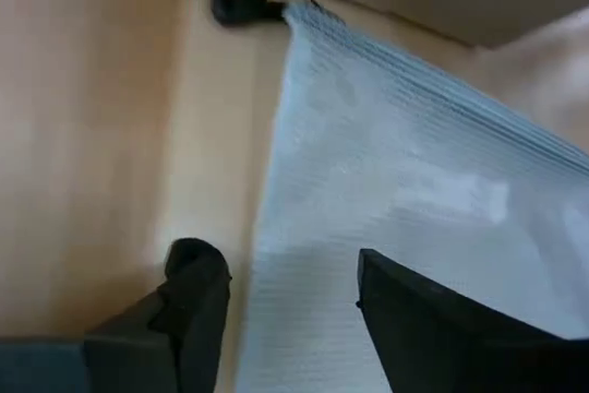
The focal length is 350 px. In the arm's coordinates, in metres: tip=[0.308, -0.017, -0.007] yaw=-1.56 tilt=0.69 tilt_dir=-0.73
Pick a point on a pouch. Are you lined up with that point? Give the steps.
Pouch: at (347, 240)
Where the gripper would land if lowered straight down: (286, 261)
Gap right in the image ~ 0.026 m
Gap up in the image ~ 0.007 m
Image right, in the arm's axes = (cos(yaw), sin(yaw)) = (cos(-1.56), sin(-1.56)) = (0.011, -1.000)
Image up, in the arm's axes = (-sin(yaw), cos(yaw)) = (1.000, 0.011)
Move = gap right * image right + gap up * image up = 0.026 * (0.011, -1.000) + 0.007 * (1.000, 0.011) = (0.007, -0.026) m
Goal = tip + move = (0.308, -0.017) + (0.007, -0.026) = (0.315, -0.043) m
Distance to move = sqrt(0.007**2 + (-0.026)**2) = 0.027 m
Lined up (within 0.02 m)? 0.027 >= 0.02, so no
